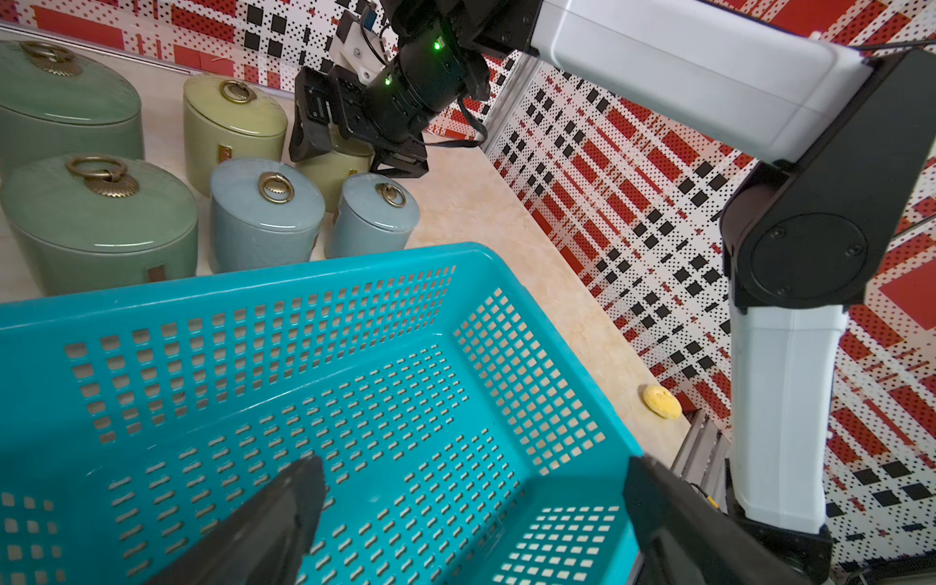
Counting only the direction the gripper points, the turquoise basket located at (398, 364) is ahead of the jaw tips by 20 cm.
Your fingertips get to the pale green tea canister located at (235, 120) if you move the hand 21 cm to the left, 8 cm up and 26 cm forward.
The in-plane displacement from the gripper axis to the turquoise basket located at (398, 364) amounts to 8 cm to the left and 13 cm down.
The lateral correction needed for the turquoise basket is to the left.
